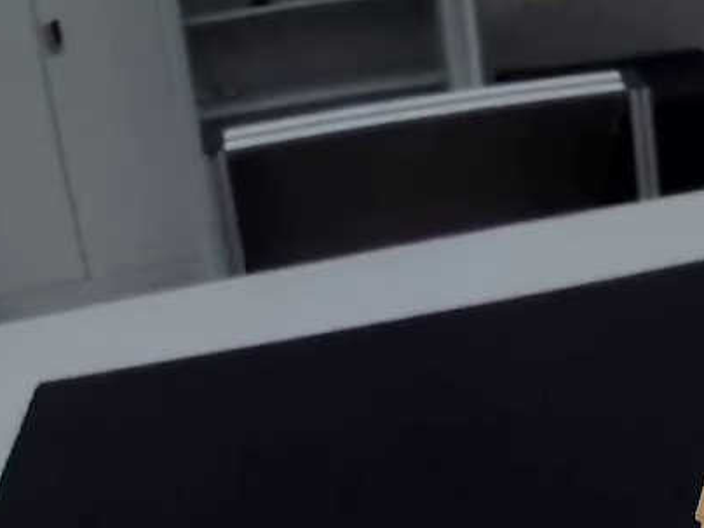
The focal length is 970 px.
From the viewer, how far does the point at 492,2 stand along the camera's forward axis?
4.152 metres

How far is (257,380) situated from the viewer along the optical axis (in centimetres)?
80.2

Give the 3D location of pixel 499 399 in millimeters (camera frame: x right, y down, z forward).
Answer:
(109, 101, 703)

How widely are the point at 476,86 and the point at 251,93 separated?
1.125m

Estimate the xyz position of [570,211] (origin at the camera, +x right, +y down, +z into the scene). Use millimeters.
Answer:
(404, -98, 1738)

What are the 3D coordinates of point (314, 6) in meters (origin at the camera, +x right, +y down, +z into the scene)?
(-0.154, -1.063, 3.835)

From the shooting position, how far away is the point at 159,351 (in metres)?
0.923

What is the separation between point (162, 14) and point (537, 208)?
2.133 metres

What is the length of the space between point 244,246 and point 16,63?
2.214m

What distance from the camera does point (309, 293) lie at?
1.019 metres

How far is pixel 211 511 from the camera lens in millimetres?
611

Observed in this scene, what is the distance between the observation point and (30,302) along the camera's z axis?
3.749m

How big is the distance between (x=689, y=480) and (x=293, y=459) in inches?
10.83

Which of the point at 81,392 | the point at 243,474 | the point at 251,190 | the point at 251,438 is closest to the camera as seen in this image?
the point at 243,474

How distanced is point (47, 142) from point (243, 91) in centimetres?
88.5

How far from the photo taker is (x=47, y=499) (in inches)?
25.54

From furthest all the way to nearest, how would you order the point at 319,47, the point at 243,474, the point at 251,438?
1. the point at 319,47
2. the point at 251,438
3. the point at 243,474

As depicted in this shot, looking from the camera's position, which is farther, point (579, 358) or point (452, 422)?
point (579, 358)

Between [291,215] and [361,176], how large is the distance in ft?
0.463

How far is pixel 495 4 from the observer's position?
415.7cm

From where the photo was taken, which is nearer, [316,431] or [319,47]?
[316,431]

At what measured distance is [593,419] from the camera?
0.651 meters

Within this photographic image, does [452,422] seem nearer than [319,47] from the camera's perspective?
Yes
